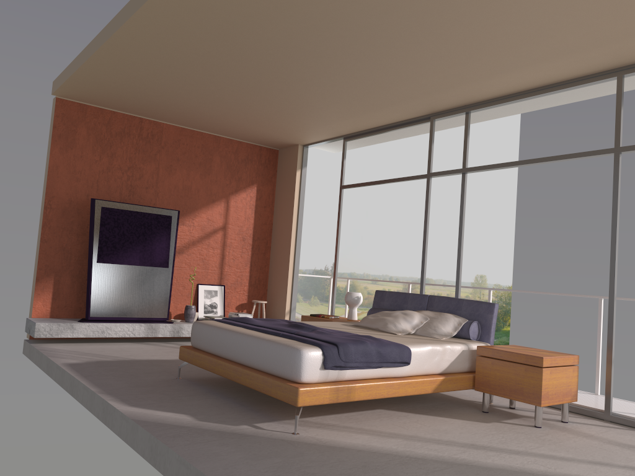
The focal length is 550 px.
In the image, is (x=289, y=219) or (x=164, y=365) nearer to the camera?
(x=164, y=365)

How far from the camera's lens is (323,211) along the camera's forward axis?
25.8m

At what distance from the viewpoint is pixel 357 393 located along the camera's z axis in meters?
4.02

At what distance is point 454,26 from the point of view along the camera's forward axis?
4.45 m

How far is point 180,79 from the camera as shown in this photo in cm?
620

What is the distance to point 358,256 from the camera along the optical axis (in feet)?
83.9

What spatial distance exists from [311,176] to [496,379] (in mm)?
21756

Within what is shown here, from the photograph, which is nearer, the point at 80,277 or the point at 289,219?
the point at 80,277

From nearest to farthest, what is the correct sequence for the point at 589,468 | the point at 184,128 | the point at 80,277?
1. the point at 589,468
2. the point at 80,277
3. the point at 184,128

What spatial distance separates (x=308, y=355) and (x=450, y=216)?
22666mm

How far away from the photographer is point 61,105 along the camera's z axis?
7.22 meters

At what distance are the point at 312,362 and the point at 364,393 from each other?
521mm

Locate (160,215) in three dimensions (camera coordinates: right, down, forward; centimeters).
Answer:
(-217, -31, 762)

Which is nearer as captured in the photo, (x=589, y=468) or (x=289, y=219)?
(x=589, y=468)

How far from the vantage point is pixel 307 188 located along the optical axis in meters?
25.9

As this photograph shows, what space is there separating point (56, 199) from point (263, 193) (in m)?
3.16

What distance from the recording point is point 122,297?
7211 mm

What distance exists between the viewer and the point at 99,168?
7510 mm

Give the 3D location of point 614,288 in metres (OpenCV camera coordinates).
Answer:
(2.61, 0.45, 4.84)

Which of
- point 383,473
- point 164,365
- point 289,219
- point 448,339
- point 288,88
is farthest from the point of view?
point 289,219

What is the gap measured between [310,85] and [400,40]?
4.96 ft

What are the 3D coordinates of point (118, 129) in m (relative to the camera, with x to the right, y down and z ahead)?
(-2.78, -1.52, 7.67)

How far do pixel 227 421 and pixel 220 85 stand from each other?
3909 millimetres
